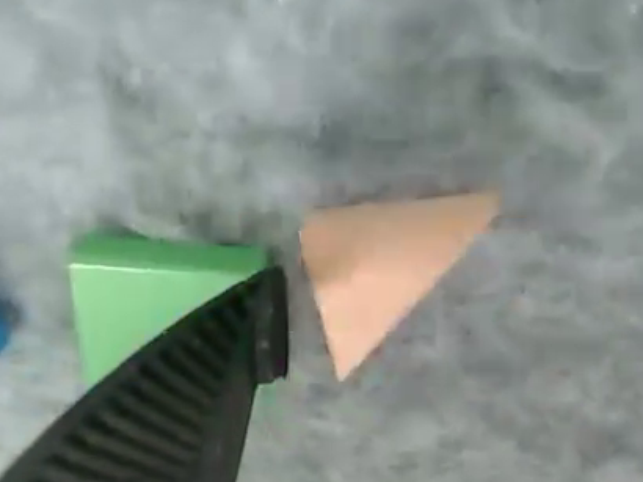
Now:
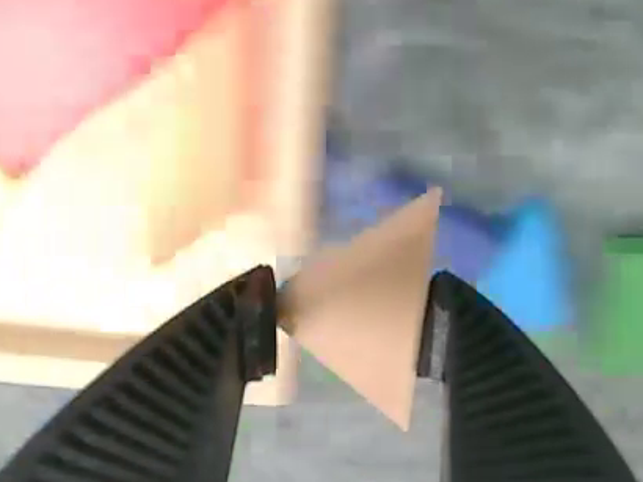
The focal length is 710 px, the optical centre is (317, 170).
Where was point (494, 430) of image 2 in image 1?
on the gripper
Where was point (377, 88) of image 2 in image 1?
out of view
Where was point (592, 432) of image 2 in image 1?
on the gripper
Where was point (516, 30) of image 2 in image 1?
out of view
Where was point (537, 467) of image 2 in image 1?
on the gripper
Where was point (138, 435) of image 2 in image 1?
on the gripper
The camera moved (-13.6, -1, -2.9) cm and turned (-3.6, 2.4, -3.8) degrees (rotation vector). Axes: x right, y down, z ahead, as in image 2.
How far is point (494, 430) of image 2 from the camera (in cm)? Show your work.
Same point in image 1: it moves with the camera, so can't triangulate
Depth ≈ 9.0 cm
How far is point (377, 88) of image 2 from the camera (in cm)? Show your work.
Same point in image 1: out of view, so can't triangulate
Depth ≈ 15.3 cm
